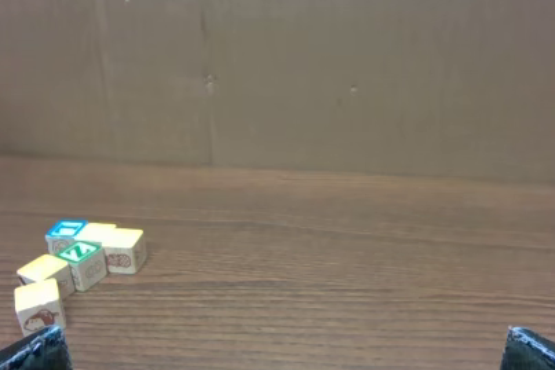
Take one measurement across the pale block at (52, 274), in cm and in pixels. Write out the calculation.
Physical size ≈ 4.0 cm
Opposite edges: (26, 265), (73, 282)
Apparent size = √((73 - 26)² + (282 - 265)²) = 50 px
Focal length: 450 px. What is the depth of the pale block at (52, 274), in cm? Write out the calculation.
Distance = focal length · physical size / apparent size = 450 · 4.0 / 50 = 36.0 cm
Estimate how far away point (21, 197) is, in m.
0.558
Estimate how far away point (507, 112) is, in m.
0.566
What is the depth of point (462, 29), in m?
0.531
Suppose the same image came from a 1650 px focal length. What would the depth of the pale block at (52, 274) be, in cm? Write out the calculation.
Distance = focal length · physical size / apparent size = 1650 · 4.0 / 50 = 132.0 cm
